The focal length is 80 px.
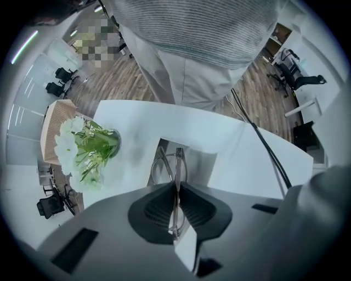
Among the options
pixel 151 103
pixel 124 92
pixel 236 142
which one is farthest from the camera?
pixel 124 92

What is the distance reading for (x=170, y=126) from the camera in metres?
0.157

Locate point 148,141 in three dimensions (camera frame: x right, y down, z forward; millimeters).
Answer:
(-54, 1, 157)

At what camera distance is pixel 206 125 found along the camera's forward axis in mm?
151

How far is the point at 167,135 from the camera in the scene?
15.5 cm

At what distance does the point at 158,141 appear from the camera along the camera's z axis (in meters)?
0.155

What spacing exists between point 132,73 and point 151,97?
83.3cm

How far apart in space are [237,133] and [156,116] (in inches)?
6.58

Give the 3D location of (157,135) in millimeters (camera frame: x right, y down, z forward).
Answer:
(-35, -11, 157)

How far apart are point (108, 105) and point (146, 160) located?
0.190m

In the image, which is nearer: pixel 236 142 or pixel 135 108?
pixel 236 142

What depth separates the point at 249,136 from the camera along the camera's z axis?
139mm

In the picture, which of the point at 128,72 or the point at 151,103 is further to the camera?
the point at 128,72

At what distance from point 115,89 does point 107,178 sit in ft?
5.625

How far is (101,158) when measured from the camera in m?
0.118

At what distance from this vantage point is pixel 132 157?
15.5cm

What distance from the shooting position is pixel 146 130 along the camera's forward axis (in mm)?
160
